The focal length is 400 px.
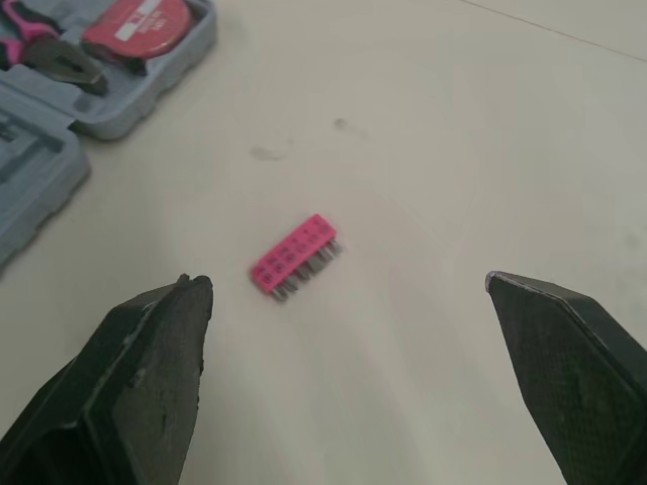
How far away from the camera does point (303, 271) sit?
190mm

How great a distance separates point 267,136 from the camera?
23.2 centimetres

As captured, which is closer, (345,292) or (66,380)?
(66,380)

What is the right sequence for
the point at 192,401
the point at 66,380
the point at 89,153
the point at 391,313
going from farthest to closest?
the point at 89,153 → the point at 391,313 → the point at 192,401 → the point at 66,380

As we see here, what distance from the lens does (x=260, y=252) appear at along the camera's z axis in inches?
7.81

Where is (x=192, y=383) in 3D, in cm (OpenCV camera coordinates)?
(-2.8, 3.0, 8.3)

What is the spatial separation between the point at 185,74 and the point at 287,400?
0.207 meters

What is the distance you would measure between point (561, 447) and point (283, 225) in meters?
0.155

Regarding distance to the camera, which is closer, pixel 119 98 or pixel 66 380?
pixel 66 380

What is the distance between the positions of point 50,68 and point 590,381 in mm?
287

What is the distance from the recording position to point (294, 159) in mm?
224

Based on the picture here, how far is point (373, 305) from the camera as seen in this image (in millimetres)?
186

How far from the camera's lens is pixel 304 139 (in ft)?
0.754

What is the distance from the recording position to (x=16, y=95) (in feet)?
0.727

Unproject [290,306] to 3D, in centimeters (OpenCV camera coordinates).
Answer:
(-1.6, 3.0, 18.7)

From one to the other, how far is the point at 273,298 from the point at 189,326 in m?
0.106

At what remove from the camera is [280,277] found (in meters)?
0.185

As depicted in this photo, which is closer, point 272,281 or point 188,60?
point 272,281

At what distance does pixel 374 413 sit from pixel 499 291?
0.306 feet

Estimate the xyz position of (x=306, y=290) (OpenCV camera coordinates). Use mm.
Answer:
(-9, 23, 190)

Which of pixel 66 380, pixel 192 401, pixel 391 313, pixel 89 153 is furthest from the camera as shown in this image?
pixel 89 153

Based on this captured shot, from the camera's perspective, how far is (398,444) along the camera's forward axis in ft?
0.508

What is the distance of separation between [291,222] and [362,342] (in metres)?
0.070
